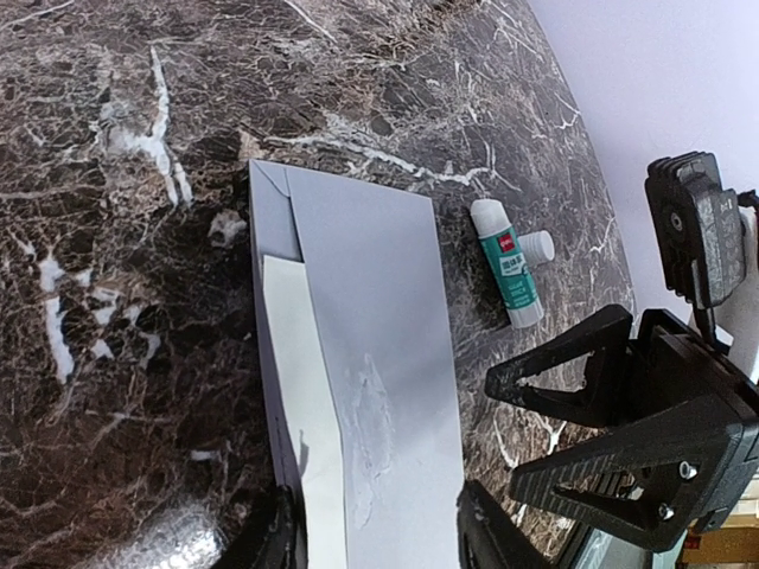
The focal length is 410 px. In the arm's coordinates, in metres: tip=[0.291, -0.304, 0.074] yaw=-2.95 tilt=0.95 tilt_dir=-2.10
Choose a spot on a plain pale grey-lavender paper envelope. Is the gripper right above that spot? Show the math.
Plain pale grey-lavender paper envelope: pixel (368, 236)
Spot straight below the gripper: (264, 465)
Gap right in the image ≈ 0.050 m
Gap up in the image ≈ 0.099 m
Image right, in the arm's axes = (cos(yaw), sin(yaw)) = (cos(-2.95), sin(-2.95)) = (-0.982, -0.190)
Image up, in the arm's axes = (-sin(yaw), cos(yaw)) = (0.190, -0.982)
Move = gap right × image right + gap up × image up = 0.050 × (-0.982, -0.190) + 0.099 × (0.190, -0.982) = (-0.030, -0.107) m
Target = tip + move = (0.291, -0.304) + (-0.030, -0.107) = (0.261, -0.411) m
Distance to move = √((-0.030)² + (-0.107)²) = 0.111 m
Lined up (within 0.02 m)? 0.111 ≥ 0.02, so no
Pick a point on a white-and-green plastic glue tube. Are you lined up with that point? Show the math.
White-and-green plastic glue tube: pixel (496, 231)
Spot straight below the gripper: (264, 465)
Gap right in the image ≈ 0.137 m
Gap up in the image ≈ 0.119 m
Image right, in the arm's axes = (cos(yaw), sin(yaw)) = (cos(-2.95), sin(-2.95)) = (-0.982, -0.190)
Image up, in the arm's axes = (-sin(yaw), cos(yaw)) = (0.190, -0.982)
Move = gap right × image right + gap up × image up = 0.137 × (-0.982, -0.190) + 0.119 × (0.190, -0.982) = (-0.112, -0.143) m
Target = tip + move = (0.291, -0.304) + (-0.112, -0.143) = (0.179, -0.447) m
Distance to move = √((-0.112)² + (-0.143)²) = 0.182 m
Lined up (within 0.02 m)? 0.182 ≥ 0.02, so no
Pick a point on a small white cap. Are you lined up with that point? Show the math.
Small white cap: pixel (539, 249)
Spot straight below the gripper: (264, 465)
Gap right in the image ≈ 0.198 m
Gap up in the image ≈ 0.122 m
Image right, in the arm's axes = (cos(yaw), sin(yaw)) = (cos(-2.95), sin(-2.95)) = (-0.982, -0.190)
Image up, in the arm's axes = (-sin(yaw), cos(yaw)) = (0.190, -0.982)
Move = gap right × image right + gap up × image up = 0.198 × (-0.982, -0.190) + 0.122 × (0.190, -0.982) = (-0.171, -0.157) m
Target = tip + move = (0.291, -0.304) + (-0.171, -0.157) = (0.120, -0.461) m
Distance to move = √((-0.171)² + (-0.157)²) = 0.232 m
Lined up (within 0.02 m)? 0.232 ≥ 0.02, so no
